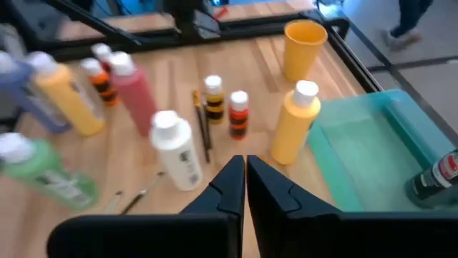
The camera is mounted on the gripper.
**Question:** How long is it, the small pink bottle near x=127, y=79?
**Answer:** 0.118 metres

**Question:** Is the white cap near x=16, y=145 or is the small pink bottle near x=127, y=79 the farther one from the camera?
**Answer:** the small pink bottle

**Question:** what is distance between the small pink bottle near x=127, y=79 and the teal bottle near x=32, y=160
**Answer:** 0.151 metres

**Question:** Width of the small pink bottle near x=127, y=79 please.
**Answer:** 0.047 metres

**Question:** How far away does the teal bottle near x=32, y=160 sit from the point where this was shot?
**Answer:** 0.258 metres

